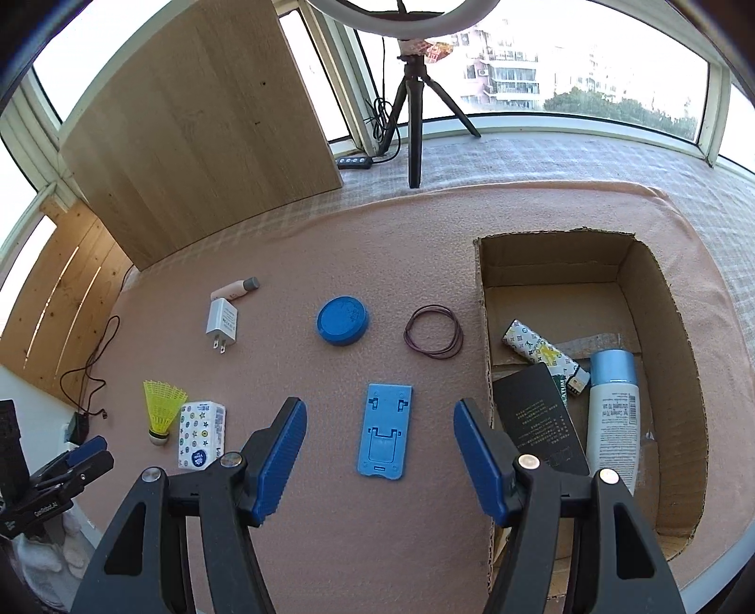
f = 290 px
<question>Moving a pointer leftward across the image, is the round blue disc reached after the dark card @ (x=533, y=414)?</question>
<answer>yes</answer>
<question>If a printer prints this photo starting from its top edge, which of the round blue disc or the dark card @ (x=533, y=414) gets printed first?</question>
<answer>the round blue disc</answer>
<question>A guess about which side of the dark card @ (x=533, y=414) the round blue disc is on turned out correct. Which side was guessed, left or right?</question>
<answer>left</answer>
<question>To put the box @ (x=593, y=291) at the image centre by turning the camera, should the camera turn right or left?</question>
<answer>right</answer>
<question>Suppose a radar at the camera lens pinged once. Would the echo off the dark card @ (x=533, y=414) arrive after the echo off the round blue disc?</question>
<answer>no</answer>
